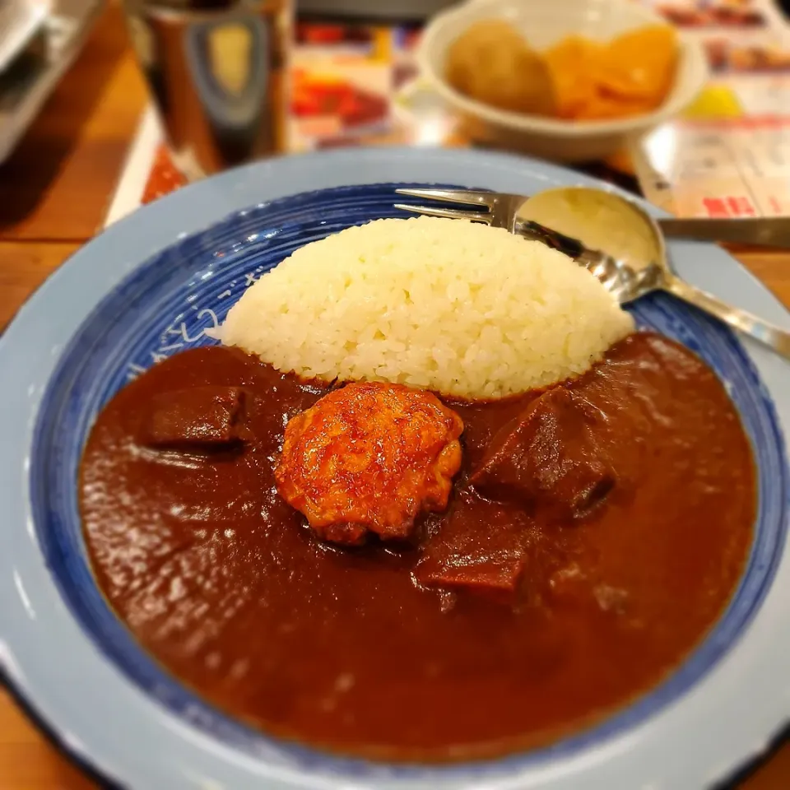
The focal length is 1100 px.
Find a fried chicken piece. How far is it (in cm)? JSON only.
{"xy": [369, 461], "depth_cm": 33.1}
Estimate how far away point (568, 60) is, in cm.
51.1
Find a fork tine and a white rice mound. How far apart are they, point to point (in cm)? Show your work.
Fork tine: pixel (452, 195), depth ≈ 39.8 cm
White rice mound: pixel (429, 309), depth ≈ 38.0 cm
Gap in the image plane ≈ 4.4 cm
Depth gap = 39.8 - 38.0 = 1.8 cm
Total distance = √(gap in the image plane² + depth gap²) = √(4.4² + 1.8²) = 4.8 cm
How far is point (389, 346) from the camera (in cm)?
37.8
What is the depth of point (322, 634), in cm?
30.6
